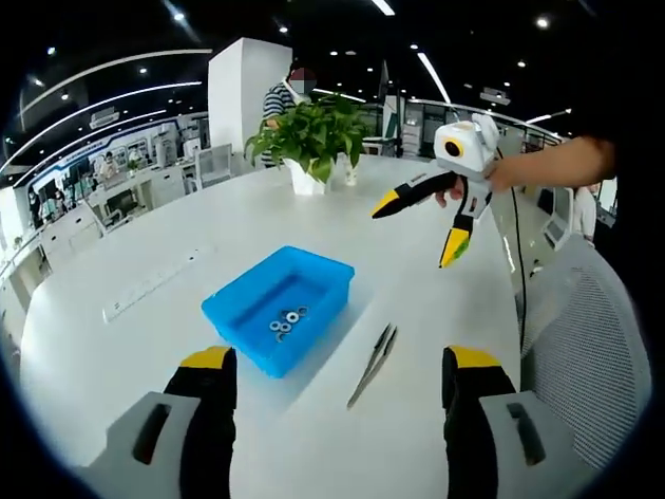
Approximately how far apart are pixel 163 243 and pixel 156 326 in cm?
31.2

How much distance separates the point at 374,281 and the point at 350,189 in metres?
0.523

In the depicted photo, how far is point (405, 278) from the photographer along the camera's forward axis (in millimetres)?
351

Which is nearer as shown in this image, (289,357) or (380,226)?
(289,357)

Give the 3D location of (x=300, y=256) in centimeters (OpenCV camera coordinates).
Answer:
(-4.8, 1.0, 33.0)

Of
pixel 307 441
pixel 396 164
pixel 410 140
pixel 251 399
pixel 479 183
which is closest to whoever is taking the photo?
pixel 307 441

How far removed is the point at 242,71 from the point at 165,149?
1.512m

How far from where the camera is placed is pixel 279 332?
258mm

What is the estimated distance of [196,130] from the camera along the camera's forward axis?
4.175m

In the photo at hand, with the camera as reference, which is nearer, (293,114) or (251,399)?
(251,399)

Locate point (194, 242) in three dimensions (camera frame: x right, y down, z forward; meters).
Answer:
(-0.331, -0.017, 0.464)

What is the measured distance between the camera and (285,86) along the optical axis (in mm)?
1247

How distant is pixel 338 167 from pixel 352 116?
0.587 meters

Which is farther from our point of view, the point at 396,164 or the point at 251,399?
the point at 396,164

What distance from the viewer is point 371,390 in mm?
193

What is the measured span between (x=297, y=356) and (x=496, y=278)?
36.9cm

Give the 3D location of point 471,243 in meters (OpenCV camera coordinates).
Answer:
(0.323, -0.014, 0.449)

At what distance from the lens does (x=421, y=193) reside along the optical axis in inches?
10.84

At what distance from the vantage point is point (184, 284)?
0.331 m

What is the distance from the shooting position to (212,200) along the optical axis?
2.474 feet

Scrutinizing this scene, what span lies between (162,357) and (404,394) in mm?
297

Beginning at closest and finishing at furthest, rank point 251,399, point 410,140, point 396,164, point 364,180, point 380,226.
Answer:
point 251,399 < point 380,226 < point 364,180 < point 396,164 < point 410,140

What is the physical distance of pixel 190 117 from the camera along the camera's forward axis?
3921 mm
